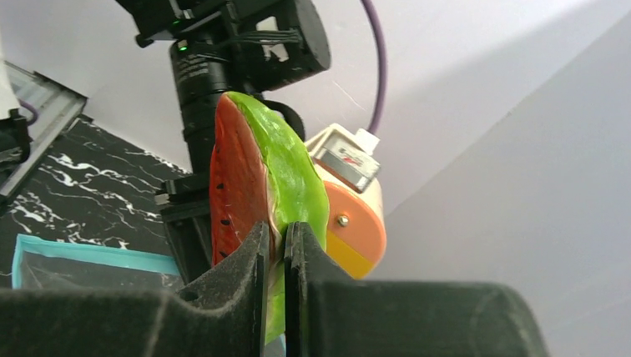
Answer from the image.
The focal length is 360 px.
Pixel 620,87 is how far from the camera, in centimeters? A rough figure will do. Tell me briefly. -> 67 centimeters.
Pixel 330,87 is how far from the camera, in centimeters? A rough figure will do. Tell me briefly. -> 73 centimeters.
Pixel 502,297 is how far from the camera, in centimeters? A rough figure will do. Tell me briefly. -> 3 centimeters.
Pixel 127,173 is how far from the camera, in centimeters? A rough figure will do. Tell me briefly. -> 65 centimeters.
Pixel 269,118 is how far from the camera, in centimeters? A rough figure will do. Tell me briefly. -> 15 centimeters.
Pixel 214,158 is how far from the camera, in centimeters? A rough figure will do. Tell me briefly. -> 16 centimeters.
